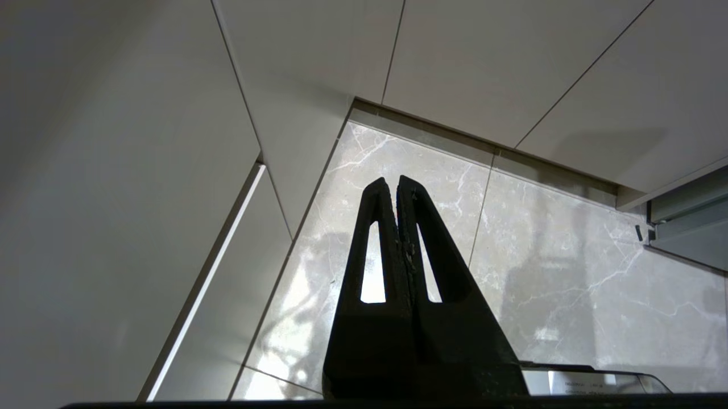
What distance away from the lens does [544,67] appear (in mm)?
631

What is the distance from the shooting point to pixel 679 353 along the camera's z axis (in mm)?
830

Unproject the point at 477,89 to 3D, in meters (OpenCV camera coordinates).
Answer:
(0.224, -0.232, 0.725)

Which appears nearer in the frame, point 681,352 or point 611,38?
point 611,38

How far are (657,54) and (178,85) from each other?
2.144 ft

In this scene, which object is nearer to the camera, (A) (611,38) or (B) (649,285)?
(A) (611,38)

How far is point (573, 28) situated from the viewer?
0.550m

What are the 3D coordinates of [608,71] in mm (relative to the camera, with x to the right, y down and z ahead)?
(398, -221, 594)

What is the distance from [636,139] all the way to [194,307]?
0.809 m

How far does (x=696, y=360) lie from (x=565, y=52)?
774 mm

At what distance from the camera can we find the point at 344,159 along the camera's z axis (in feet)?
2.981

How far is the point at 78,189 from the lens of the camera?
0.174 metres

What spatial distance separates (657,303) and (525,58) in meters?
0.686

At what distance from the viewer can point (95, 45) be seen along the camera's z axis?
155 millimetres

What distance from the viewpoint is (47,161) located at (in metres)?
0.153

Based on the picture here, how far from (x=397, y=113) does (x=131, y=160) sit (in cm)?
81.7

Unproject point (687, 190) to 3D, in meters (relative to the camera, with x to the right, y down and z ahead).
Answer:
(0.718, -0.036, 0.809)

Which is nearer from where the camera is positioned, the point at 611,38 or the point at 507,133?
the point at 611,38

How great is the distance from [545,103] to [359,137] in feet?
1.397

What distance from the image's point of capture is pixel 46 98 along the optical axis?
143 millimetres

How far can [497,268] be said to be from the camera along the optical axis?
2.818 ft
